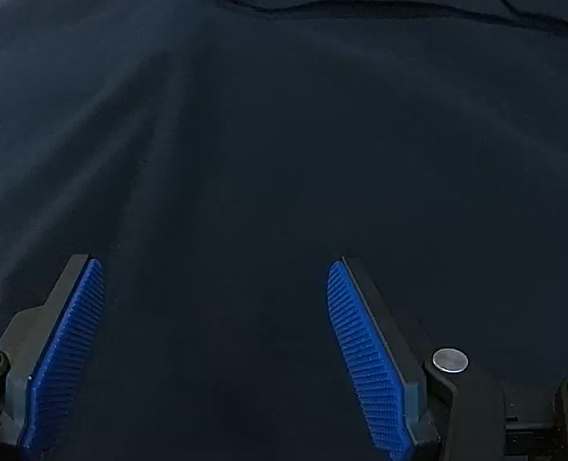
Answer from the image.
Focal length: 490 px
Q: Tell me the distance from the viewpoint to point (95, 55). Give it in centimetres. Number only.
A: 22.4
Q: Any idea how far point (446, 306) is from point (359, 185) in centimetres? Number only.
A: 5.4
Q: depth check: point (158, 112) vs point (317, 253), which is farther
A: point (158, 112)
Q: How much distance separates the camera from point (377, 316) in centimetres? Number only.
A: 9.5
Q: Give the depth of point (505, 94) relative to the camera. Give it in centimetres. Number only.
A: 18.6
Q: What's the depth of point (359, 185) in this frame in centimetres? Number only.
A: 18.3
